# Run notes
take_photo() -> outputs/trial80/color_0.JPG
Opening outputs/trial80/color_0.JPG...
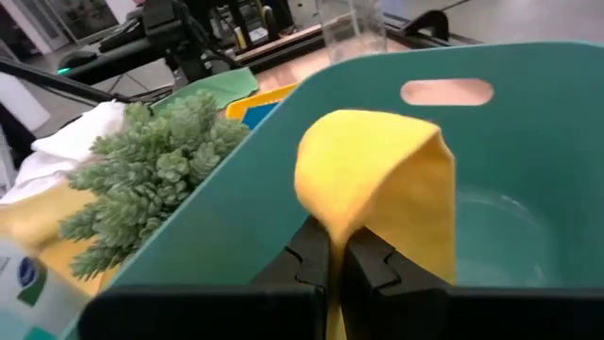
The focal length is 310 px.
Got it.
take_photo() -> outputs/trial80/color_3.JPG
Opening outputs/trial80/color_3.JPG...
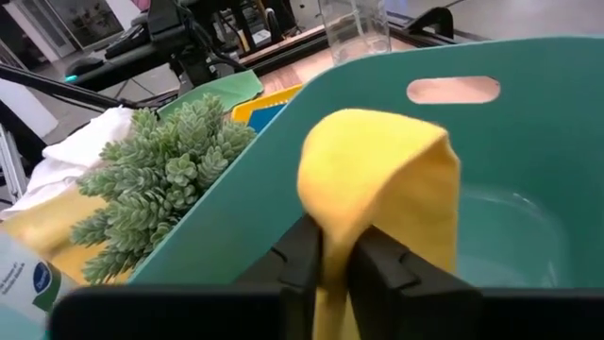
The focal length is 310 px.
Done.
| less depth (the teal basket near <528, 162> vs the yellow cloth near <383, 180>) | The yellow cloth |
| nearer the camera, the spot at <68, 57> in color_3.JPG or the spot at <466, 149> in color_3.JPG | The spot at <466, 149> in color_3.JPG |
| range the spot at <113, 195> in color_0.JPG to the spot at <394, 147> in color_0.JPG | 15 centimetres |
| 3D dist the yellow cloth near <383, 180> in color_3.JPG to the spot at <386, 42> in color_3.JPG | 37 centimetres |
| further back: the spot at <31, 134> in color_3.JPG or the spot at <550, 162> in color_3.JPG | The spot at <31, 134> in color_3.JPG |
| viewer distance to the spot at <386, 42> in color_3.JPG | 40 centimetres |
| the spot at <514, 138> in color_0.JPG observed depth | 21 centimetres |
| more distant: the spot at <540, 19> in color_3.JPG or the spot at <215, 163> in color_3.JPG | The spot at <540, 19> in color_3.JPG |
